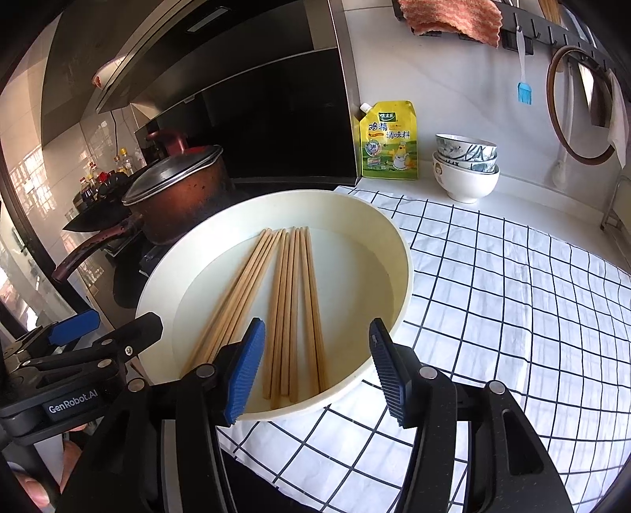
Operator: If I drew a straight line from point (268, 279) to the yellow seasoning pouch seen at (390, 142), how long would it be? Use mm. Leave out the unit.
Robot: 385
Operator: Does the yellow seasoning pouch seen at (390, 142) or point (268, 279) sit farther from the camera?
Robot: yellow seasoning pouch seen at (390, 142)
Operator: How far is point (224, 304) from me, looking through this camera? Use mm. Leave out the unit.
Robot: 265
